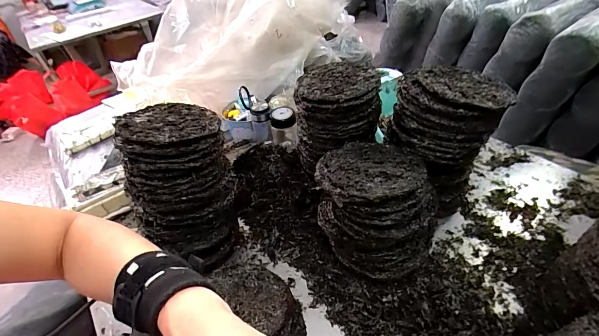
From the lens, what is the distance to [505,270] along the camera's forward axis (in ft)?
2.205

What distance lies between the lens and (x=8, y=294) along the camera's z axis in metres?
0.972

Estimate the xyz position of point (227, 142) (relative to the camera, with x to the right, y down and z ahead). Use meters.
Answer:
(-0.259, -0.094, 1.131)

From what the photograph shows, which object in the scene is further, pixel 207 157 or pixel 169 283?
pixel 207 157

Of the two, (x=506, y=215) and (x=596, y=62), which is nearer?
(x=506, y=215)

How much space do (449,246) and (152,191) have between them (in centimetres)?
65.3

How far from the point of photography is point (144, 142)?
0.562 meters

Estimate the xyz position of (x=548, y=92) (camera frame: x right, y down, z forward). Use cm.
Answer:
(117.4, -35.4, 147.5)

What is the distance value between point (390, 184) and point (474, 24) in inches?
64.20

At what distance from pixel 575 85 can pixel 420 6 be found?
1.021 metres

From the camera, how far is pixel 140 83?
3.596 ft

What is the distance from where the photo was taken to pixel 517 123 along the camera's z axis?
63.89 inches

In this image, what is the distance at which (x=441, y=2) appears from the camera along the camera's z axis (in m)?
1.932

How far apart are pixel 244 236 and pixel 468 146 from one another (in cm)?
56.2

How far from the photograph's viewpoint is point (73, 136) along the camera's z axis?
1195 millimetres

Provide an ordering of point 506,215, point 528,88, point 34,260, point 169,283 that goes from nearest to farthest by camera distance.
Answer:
1. point 169,283
2. point 34,260
3. point 506,215
4. point 528,88

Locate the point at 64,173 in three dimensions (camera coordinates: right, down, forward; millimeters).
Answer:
(-856, 19, 1141)

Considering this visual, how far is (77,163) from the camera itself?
109.8 cm

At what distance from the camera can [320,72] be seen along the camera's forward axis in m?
0.791

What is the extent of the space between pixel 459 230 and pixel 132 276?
0.725 meters

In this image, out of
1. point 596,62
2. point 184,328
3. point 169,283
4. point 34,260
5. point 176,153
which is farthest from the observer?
point 596,62

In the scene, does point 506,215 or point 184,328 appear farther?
point 506,215

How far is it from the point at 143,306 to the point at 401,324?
51.0cm
